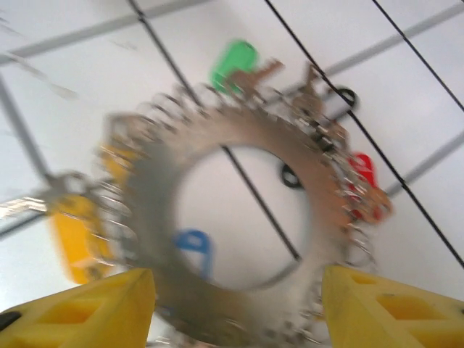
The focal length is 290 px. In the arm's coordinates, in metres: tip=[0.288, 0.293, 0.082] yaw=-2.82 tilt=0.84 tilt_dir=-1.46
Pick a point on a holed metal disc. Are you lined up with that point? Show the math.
Holed metal disc: at (216, 315)
Where the gripper would land if lowered straight down: (209, 282)
Offset right in the picture ≈ 0.004 m
Offset up in the picture ≈ -0.017 m
Picture right, in the arm's axes = (cos(yaw), sin(yaw)) = (cos(-2.82), sin(-2.82)) = (-0.949, -0.316)
Picture up, in the arm's axes = (-sin(yaw), cos(yaw)) = (0.316, -0.949)
Move = offset right × picture right + offset up × picture up = 0.004 × (-0.949, -0.316) + (-0.017) × (0.316, -0.949) = (-0.009, 0.015) m
Target = tip + move = (0.288, 0.293) + (-0.009, 0.015) = (0.279, 0.308) m
Length of the move = √((-0.009)² + 0.015²) = 0.017 m
Lined up (within 0.02 m)? 0.017 < 0.02, so yes
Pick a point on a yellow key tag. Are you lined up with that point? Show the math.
Yellow key tag: at (76, 222)
Where the gripper would land if lowered straight down: (209, 282)
Offset right in the picture ≈ -0.072 m
Offset up in the picture ≈ 0.031 m
Picture right, in the arm's axes = (cos(yaw), sin(yaw)) = (cos(-2.82), sin(-2.82)) = (-0.949, -0.316)
Picture up, in the arm's axes = (-sin(yaw), cos(yaw)) = (0.316, -0.949)
Move = offset right × picture right + offset up × picture up = -0.072 × (-0.949, -0.316) + 0.031 × (0.316, -0.949) = (0.078, -0.007) m
Target = tip + move = (0.288, 0.293) + (0.078, -0.007) = (0.366, 0.286) m
Length of the move = √(0.078² + (-0.007)²) = 0.078 m
Lined up (within 0.02 m)? 0.078 ≥ 0.02, so no
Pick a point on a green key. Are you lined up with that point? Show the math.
Green key: at (241, 54)
Where the gripper would land if lowered straight down: (209, 282)
Offset right in the picture ≈ 0.021 m
Offset up in the picture ≈ 0.153 m
Picture right, in the arm's axes = (cos(yaw), sin(yaw)) = (cos(-2.82), sin(-2.82)) = (-0.949, -0.316)
Picture up, in the arm's axes = (-sin(yaw), cos(yaw)) = (0.316, -0.949)
Move = offset right × picture right + offset up × picture up = 0.021 × (-0.949, -0.316) + 0.153 × (0.316, -0.949) = (0.028, -0.152) m
Target = tip + move = (0.288, 0.293) + (0.028, -0.152) = (0.316, 0.141) m
Length of the move = √(0.028² + (-0.152)²) = 0.155 m
Lined up (within 0.02 m)? 0.155 ≥ 0.02, so no
